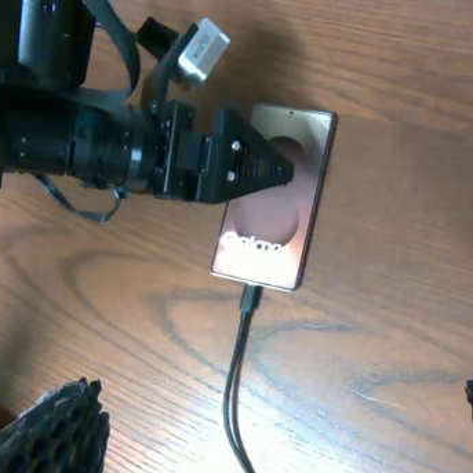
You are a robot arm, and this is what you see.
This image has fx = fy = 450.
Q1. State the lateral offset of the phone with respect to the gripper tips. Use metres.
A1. Estimate: 0.007 meters left.

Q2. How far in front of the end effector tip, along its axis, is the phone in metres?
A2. 0.285 meters or so.

